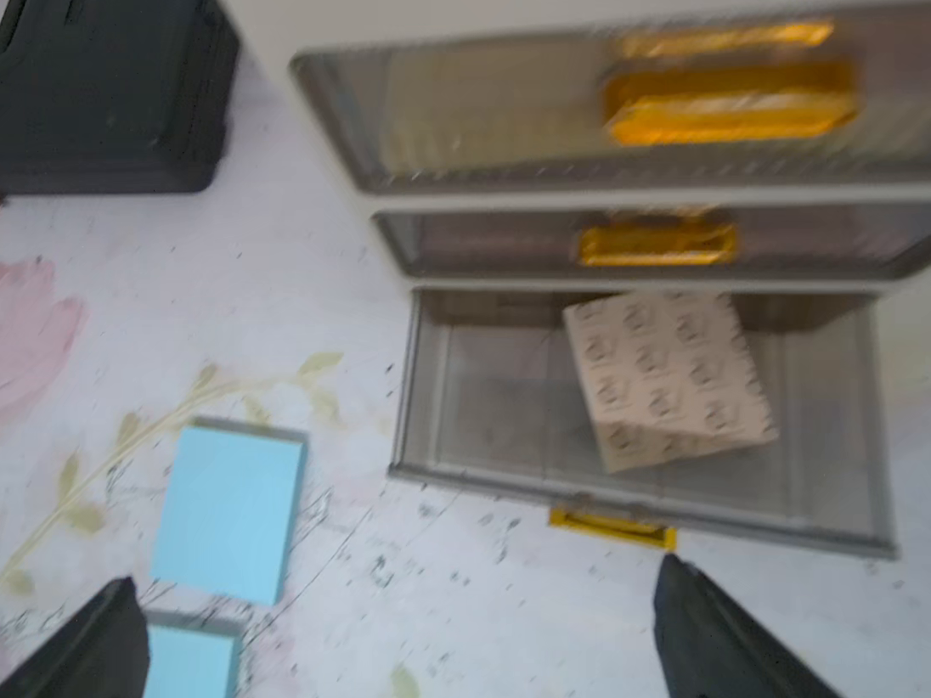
**Question:** If the camera may only move in a straight line, which of the gold handle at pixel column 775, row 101 or the light blue sticky note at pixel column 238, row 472 is the shorter trip to bump?
Options: the light blue sticky note | the gold handle
**Answer:** the gold handle

**Question:** In top-left-origin pixel coordinates, is the y of the light blue sticky note minus the y of the gold handle positive or negative?
Options: positive | negative
**Answer:** positive

**Question:** After rotating the image 360 degrees, is the light blue sticky note on the right or left of the gold handle?
Options: left | right
**Answer:** left

**Question:** If the light blue sticky note rolls and bumps the gold handle, does the gold handle get pushed right or left as the camera sees it?
Options: left | right
**Answer:** right

**Question:** Which would a tape measure from the camera show a smaller reading for, the light blue sticky note or the gold handle?
Options: the light blue sticky note | the gold handle
**Answer:** the gold handle

**Question:** If the gripper ignored the item closer to the image's top edge, which of the light blue sticky note or the gold handle would it pick?
Options: the light blue sticky note | the gold handle
**Answer:** the light blue sticky note

